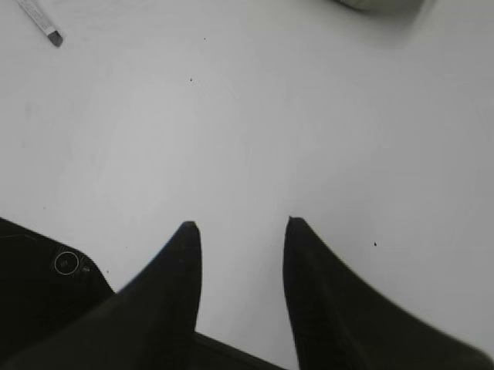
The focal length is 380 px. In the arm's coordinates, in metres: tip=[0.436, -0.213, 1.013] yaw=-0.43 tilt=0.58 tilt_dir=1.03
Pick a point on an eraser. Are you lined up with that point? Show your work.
Eraser: pixel (42, 24)
Where the gripper would land: (222, 234)
Offset right in the image: about -0.165 m
Offset up in the image: about 0.191 m
Image right, in the arm's axes = (cos(yaw), sin(yaw)) = (cos(-0.43), sin(-0.43)) = (0.909, -0.417)
Image up, in the arm's axes = (-sin(yaw), cos(yaw)) = (0.417, 0.909)
Move = offset right * image right + offset up * image up = -0.165 * (0.909, -0.417) + 0.191 * (0.417, 0.909) = (-0.070, 0.242) m
New position = tip + move = (0.436, -0.213) + (-0.070, 0.242) = (0.366, 0.029) m
Distance to move = sqrt((-0.070)^2 + 0.242^2) = 0.252 m
Lined up (within 0.02 m)? 0.252 >= 0.02, so no
